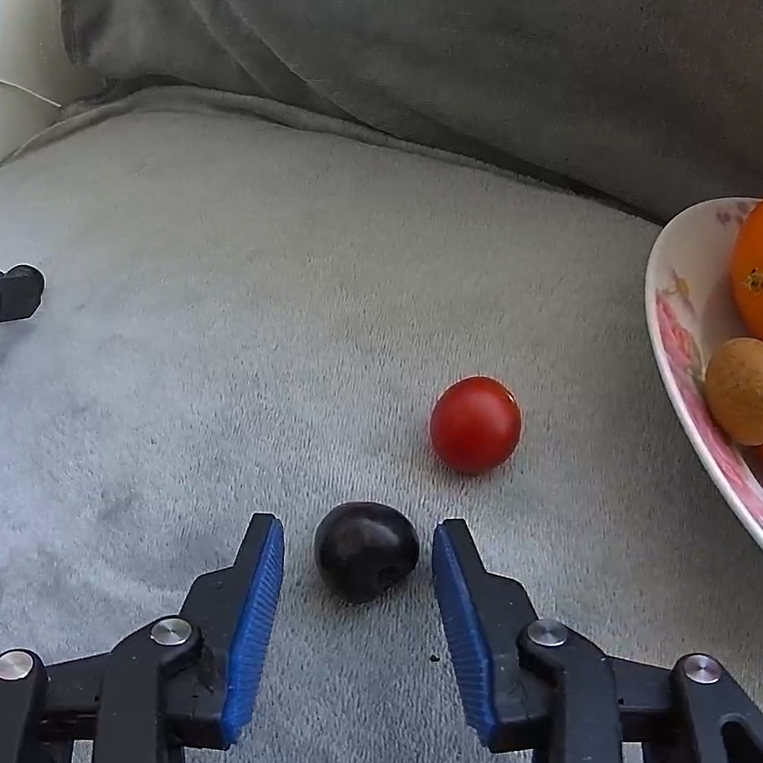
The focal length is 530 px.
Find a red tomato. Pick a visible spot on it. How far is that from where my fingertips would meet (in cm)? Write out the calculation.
Where the fingertips would meet: at (355, 544), depth ≈ 12.9 cm
Red tomato: at (475, 423), depth ≈ 13.1 cm
Forward = object depth - fingertip depth = 13.1 - 12.9 = 0.2 cm
Right of the fingertips ≈ 3.0 cm
Down from the fingertips ≈ -3.0 cm
Distance = √(forward² + right² + down²) = √(0.2² + 3.0² + (-3.0)²) = 4.2 cm
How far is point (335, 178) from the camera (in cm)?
23.9
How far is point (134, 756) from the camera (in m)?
0.050
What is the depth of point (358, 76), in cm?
23.7
